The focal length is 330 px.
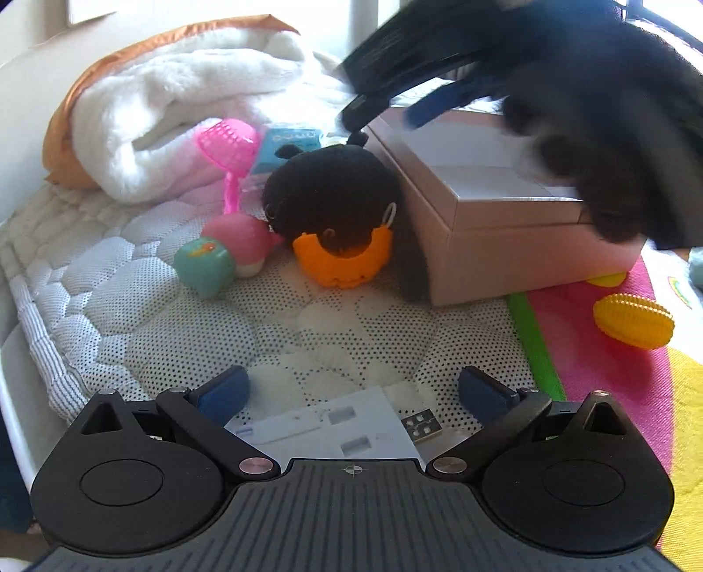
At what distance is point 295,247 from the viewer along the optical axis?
18.8 centimetres

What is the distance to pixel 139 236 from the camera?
23.8 cm

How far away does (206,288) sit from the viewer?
17.4 cm

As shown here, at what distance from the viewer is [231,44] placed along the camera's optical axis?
334 mm

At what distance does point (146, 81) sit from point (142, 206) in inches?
5.18

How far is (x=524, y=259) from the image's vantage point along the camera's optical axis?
0.559 feet

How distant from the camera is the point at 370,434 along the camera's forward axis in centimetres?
12.0

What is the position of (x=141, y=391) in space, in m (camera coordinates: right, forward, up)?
(-0.108, 0.138, -0.052)

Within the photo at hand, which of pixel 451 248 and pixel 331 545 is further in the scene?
pixel 451 248

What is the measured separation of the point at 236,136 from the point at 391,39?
204 mm

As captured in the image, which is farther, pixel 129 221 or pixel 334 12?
pixel 334 12

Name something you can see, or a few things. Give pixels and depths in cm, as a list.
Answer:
- USB plug (421, 427): 13.4 cm
- pink scoop (226, 145): 26.1 cm
- pink-and-teal toy (224, 260): 17.8 cm
- black plush toy (333, 198): 18.8 cm
- colourful play mat (615, 387): 13.4 cm
- yellow ridged ball (633, 320): 13.8 cm

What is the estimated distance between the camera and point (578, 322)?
0.561 ft

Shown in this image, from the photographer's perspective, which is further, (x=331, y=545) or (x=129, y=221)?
(x=129, y=221)

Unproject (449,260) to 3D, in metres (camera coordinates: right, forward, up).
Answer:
(0.050, 0.163, 0.015)

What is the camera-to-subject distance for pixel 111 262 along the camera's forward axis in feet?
0.695

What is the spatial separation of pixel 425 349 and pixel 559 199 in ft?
0.368

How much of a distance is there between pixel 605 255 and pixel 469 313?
0.121 metres
